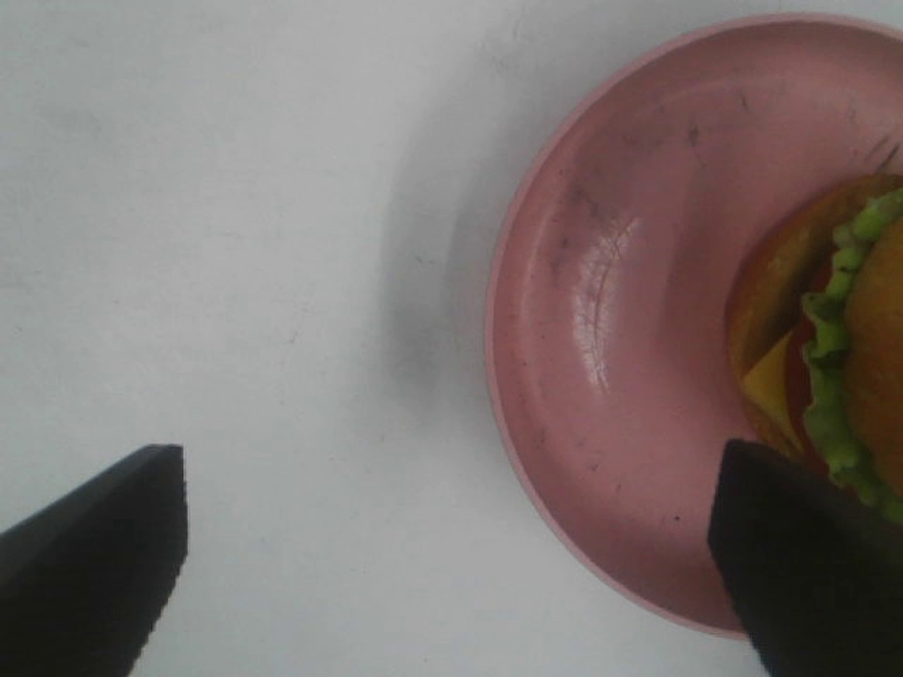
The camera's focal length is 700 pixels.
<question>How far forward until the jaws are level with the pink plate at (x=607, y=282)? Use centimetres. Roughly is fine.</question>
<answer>14 centimetres</answer>
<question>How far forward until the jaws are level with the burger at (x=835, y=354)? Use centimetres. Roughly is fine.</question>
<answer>8 centimetres</answer>
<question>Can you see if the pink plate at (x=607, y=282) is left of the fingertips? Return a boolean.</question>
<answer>False</answer>
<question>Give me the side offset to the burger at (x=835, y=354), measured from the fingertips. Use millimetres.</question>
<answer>Right 111 millimetres</answer>
